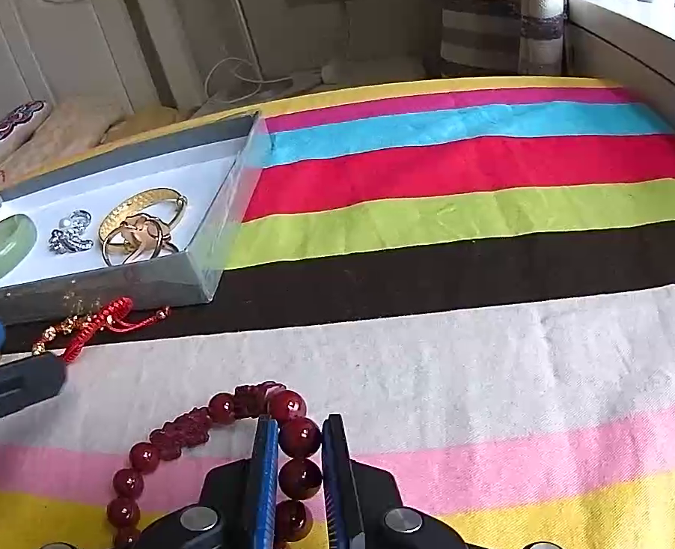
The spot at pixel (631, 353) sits 15.0cm from the camera.
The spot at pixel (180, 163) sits 34.5cm from the camera.
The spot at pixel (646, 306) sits 16.5cm from the camera.
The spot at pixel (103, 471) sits 15.1cm from the camera.
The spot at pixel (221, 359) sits 18.6cm from the camera.
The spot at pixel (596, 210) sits 21.9cm from the camera.
